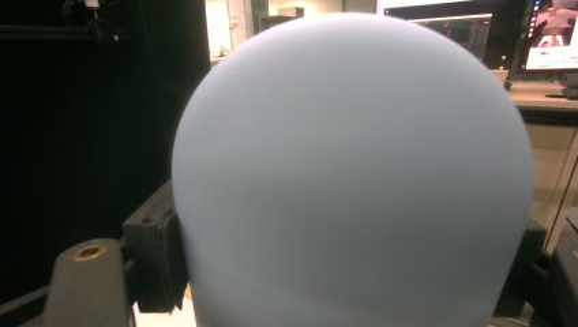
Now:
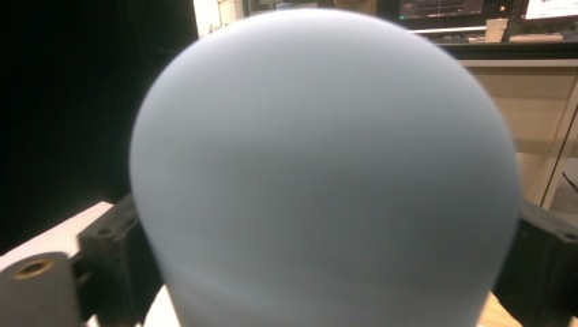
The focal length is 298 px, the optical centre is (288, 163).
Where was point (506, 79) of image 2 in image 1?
hidden
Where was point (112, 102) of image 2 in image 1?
[126, 136]
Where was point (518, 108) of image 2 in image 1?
hidden
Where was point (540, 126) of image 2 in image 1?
[542, 174]
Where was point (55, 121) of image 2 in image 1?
[71, 155]
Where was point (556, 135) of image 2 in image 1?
[558, 184]
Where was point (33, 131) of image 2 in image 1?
[50, 165]
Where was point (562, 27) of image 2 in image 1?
[560, 77]
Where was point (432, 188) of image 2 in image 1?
out of view
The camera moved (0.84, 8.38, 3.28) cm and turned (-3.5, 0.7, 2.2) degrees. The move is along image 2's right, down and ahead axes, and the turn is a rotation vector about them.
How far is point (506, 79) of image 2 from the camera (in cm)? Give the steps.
Match in image 1: hidden, so can't triangulate
Depth by eye ~ 119.9 cm
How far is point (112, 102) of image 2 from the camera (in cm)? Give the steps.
Match in image 1: (126, 136)
Lens distortion: small
Without the rotation = (126, 136) rotated by (3.5, -0.7, -2.2) degrees = (119, 124)
Disparity in y = 124 - 102 = 22 px
Pixels from centre = 124 - 163 = -39 px
Depth = (focal length * move down - pixels from centre * move ahead) / disparity = (298 * 8.38 - (-39) * 3.28) / 22 = (2497.24 - (-127.92)) / 22 = 2625.16 / 22 = 119.3 cm
